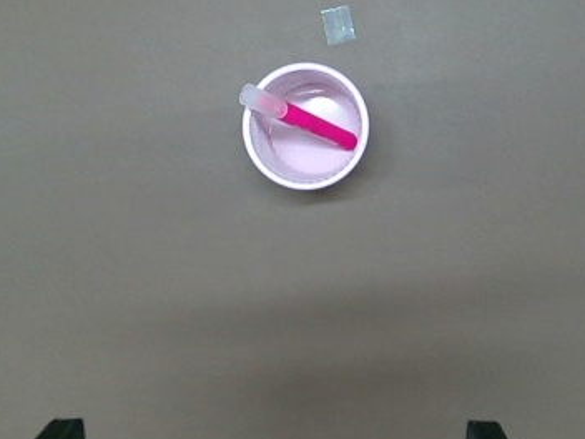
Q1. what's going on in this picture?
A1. a bright pink marker-like stick with a clear end rests in a small round pale cup on a plain gray-brown surface, with a little piece of clear tape nearby.

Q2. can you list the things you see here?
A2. a cup, a pink marker-like stick, a bit of clear tape, two dark gripper tips

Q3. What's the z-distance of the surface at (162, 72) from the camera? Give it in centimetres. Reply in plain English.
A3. It's about 54.7 centimeters away.

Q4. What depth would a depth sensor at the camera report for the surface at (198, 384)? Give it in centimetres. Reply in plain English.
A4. The camera is 57.6 centimeters from the surface at (198, 384).

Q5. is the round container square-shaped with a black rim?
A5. no, it's round with a white rim

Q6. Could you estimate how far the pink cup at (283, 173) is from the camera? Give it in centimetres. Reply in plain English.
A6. About 49.3 centimeters from the camera.

